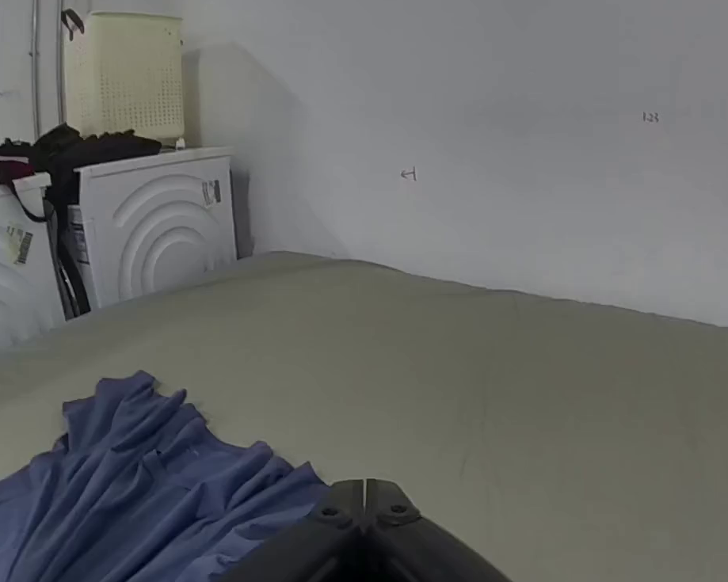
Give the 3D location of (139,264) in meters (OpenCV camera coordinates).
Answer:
(-0.629, -0.074, 1.162)

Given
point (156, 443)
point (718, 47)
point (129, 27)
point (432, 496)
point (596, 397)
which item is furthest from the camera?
point (129, 27)

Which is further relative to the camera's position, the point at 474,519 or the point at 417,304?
the point at 417,304

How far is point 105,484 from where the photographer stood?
426mm

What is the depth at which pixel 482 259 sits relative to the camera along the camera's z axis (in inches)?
47.56

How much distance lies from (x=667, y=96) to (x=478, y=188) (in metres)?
0.552

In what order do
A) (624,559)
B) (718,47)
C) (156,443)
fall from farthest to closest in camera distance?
(718,47) → (156,443) → (624,559)

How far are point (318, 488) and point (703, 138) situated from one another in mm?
1094

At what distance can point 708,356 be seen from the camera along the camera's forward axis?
711mm

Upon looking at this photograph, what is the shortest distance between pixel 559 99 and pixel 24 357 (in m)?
1.328

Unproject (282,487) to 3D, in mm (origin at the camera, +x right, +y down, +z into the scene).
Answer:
(-85, 203, 433)

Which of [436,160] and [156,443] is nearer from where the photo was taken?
[156,443]

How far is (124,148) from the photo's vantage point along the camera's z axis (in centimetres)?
110.3

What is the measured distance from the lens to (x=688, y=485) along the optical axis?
41.7 centimetres

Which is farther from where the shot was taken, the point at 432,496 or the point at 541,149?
the point at 541,149

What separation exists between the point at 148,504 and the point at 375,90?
1.172 meters

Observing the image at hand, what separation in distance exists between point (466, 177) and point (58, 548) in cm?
116.1

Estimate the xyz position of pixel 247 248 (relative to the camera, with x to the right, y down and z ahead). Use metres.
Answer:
(-0.440, -0.162, 1.659)

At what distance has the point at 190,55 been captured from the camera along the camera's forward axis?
60.44 inches

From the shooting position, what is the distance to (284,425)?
57.4 centimetres

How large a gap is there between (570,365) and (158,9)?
200.1 cm

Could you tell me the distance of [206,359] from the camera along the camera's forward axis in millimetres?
738

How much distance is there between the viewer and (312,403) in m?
0.625
